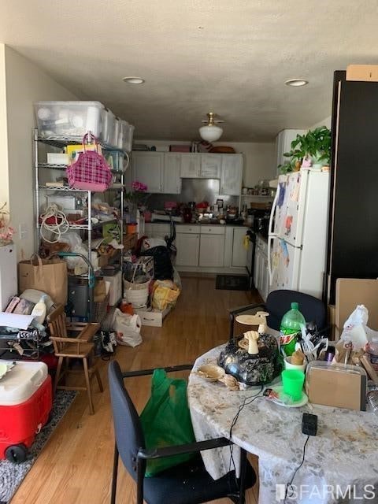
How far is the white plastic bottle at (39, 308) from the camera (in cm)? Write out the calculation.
Opposite edges: (44, 296), (33, 320)
Actual size ≈ 17.0 cm
Apparent size = √((44 − 33)² + (320 − 296)²) = 26 px
Focal length ≈ 380 px
Depth = focal length × actual size ÷ apparent size = 380 × 17.0 ÷ 26 = 248.5 cm
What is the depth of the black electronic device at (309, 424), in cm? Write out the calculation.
Opposite edges: (309, 413), (309, 436)
Actual size ≈ 7.7 cm
Apparent size = 436 − 413 = 23 px
Depth = focal length × actual size ÷ apparent size = 380 × 7.7 ÷ 23 = 127.2 cm
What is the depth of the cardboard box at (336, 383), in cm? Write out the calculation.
Opposite edges: (305, 386), (366, 386)
Actual size ≈ 22.9 cm
Apparent size = 366 − 305 = 61 px
Depth = focal length × actual size ÷ apparent size = 380 × 22.9 ÷ 61 = 142.7 cm
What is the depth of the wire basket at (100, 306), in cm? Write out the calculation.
Opposite edges: (108, 293), (95, 322)
Actual size ≈ 28.2 cm
Apparent size = √((108 − 95)² + (322 − 293)²) = 32 px
Depth = focal length × actual size ÷ apparent size = 380 × 28.2 ÷ 32 = 334.9 cm
